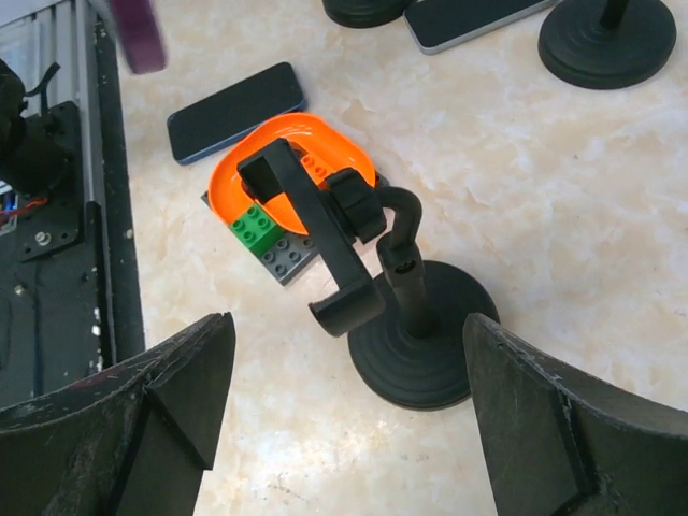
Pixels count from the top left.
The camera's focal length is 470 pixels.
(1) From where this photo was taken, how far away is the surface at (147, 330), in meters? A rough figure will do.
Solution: Around 0.41 meters.
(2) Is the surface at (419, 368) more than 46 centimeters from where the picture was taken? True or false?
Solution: False.
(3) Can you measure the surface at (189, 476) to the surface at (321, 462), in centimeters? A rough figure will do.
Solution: Estimated: 24 centimeters.
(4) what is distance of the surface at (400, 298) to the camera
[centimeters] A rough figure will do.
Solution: Looks like 27 centimeters.
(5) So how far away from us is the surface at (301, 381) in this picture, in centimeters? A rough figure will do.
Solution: That's 36 centimeters.
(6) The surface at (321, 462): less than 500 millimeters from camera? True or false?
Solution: True.
